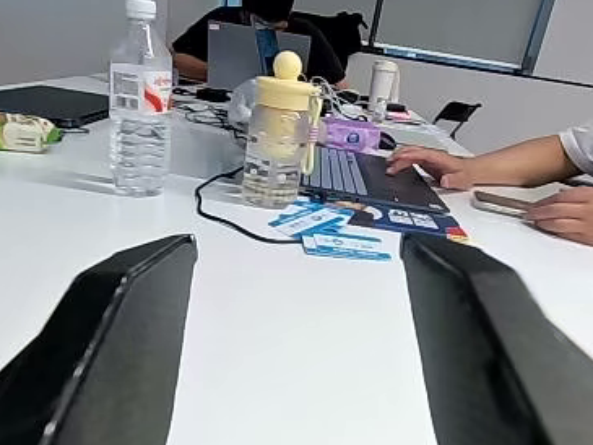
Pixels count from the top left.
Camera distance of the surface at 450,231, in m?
Maybe 0.678 m.
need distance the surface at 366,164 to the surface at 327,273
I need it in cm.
Estimated: 50.5 cm.
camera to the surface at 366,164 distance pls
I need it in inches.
I'd say 38.0 in.
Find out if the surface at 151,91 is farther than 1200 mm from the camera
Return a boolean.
false
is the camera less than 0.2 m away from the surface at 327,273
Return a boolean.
false
